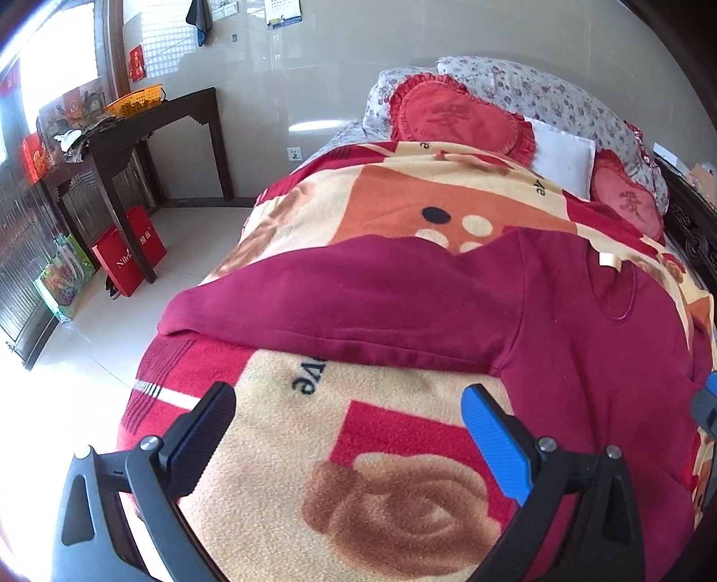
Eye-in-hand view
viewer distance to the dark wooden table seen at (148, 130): 79.4 cm
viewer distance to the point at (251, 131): 125.1 cm
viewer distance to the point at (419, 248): 25.2 cm
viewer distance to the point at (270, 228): 35.8 cm
